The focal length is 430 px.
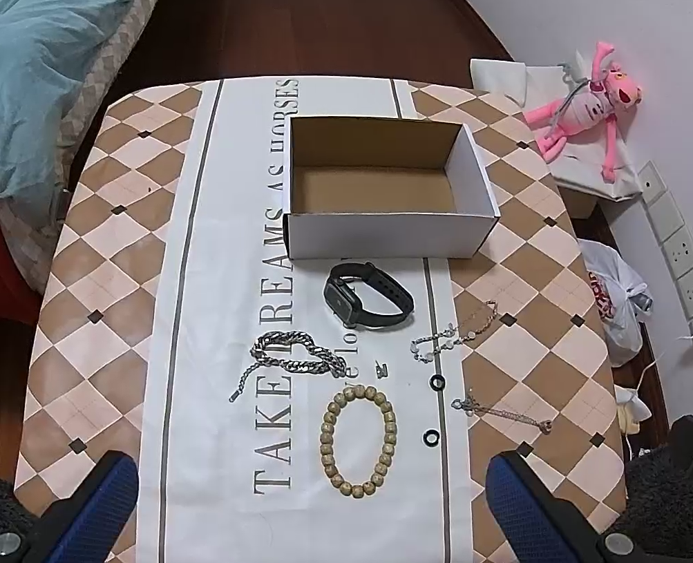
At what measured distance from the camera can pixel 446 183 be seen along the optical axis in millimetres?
449

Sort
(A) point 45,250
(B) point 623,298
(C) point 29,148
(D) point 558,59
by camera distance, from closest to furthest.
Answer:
1. (C) point 29,148
2. (A) point 45,250
3. (B) point 623,298
4. (D) point 558,59

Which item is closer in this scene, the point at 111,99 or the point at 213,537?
the point at 213,537

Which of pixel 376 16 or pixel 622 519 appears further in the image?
pixel 376 16

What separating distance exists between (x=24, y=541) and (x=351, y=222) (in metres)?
0.309

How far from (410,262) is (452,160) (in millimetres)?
130

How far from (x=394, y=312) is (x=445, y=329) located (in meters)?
0.049

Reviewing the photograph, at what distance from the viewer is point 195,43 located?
130.0 centimetres

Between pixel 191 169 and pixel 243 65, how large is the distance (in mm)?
1012

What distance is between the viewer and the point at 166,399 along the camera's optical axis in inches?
12.42

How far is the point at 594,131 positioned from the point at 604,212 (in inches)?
8.43

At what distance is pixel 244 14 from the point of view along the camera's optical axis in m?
1.423

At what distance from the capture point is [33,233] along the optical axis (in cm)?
43.3

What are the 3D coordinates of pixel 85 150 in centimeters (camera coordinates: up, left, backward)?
(23.0, 42.3, -58.3)

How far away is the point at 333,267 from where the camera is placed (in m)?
0.359

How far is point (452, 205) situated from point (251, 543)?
372 mm

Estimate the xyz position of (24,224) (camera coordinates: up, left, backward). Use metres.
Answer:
(0.085, 0.401, -0.420)

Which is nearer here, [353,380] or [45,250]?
[353,380]

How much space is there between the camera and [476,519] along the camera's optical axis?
294 mm

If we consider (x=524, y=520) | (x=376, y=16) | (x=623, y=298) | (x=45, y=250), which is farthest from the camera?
(x=376, y=16)

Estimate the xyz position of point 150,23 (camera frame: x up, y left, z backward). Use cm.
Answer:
(110.4, 77.0, -138.5)

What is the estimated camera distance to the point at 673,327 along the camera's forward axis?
2.388 ft

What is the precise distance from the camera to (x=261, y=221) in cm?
40.5
